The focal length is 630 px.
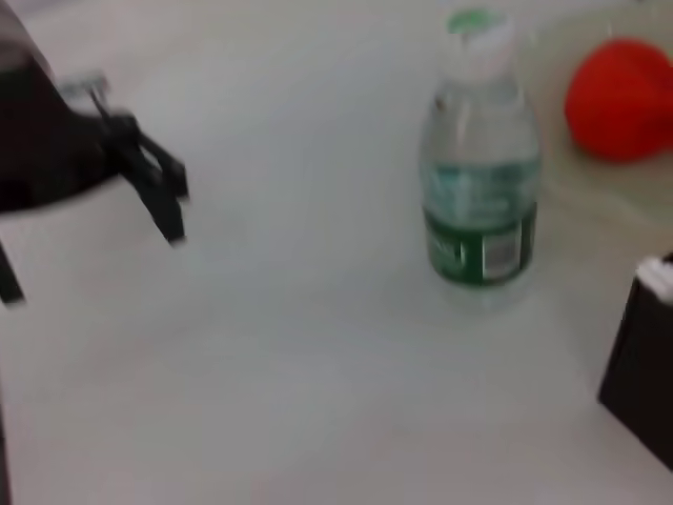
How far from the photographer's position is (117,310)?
0.428 metres

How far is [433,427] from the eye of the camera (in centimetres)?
33.4

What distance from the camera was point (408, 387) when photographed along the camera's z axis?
0.351 metres

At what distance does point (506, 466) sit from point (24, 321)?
1.061ft

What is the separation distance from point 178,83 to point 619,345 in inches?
18.68

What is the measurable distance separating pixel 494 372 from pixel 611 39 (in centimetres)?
25.9

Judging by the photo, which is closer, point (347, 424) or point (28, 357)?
point (347, 424)

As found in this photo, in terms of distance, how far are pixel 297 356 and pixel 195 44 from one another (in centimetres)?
40.8

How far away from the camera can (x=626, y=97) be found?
1.304 feet

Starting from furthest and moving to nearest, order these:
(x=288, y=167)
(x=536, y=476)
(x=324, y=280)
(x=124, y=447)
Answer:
1. (x=288, y=167)
2. (x=324, y=280)
3. (x=124, y=447)
4. (x=536, y=476)

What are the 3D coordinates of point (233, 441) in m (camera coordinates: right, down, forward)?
(-0.060, 0.102, 0.348)

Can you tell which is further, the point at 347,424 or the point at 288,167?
the point at 288,167

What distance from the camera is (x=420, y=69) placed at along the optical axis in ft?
1.813

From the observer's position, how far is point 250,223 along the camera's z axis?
46.1 centimetres

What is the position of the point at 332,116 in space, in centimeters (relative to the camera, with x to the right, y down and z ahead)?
(-0.9, -11.5, 53.1)

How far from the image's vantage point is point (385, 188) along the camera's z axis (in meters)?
0.461

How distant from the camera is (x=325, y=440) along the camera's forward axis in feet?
1.112

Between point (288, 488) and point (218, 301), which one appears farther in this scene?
point (218, 301)

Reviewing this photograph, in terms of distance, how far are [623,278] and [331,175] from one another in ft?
0.706

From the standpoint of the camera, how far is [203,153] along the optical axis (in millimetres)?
528

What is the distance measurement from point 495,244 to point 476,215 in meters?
0.023

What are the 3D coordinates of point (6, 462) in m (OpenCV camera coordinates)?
(-0.192, 0.119, 0.366)

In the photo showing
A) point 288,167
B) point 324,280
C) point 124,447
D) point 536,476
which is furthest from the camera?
point 288,167
